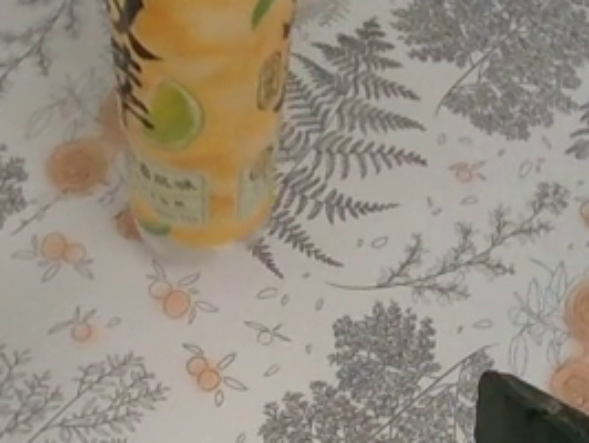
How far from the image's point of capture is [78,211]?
1.285 feet

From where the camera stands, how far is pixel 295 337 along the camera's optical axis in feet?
1.253

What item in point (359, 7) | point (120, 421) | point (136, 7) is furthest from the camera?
point (359, 7)

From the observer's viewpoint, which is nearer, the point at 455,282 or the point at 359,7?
the point at 455,282

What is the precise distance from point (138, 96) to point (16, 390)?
0.142m

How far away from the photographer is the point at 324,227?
0.409 m

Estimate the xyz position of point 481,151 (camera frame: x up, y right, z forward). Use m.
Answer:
(0.034, 0.091, 0.443)

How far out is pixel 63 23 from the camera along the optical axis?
437 mm

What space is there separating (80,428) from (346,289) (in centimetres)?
13.3

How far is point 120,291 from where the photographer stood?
1.239ft

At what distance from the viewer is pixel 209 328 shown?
37.7 cm

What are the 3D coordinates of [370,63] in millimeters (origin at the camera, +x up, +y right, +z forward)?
(81, 38, 457)

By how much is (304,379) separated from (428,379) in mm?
55

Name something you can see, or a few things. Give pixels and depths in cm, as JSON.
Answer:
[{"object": "amber bottle", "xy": [191, 74], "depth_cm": 27.3}]

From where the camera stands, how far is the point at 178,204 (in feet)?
1.086

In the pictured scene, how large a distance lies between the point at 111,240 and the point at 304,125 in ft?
0.369

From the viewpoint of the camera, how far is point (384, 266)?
0.405 meters
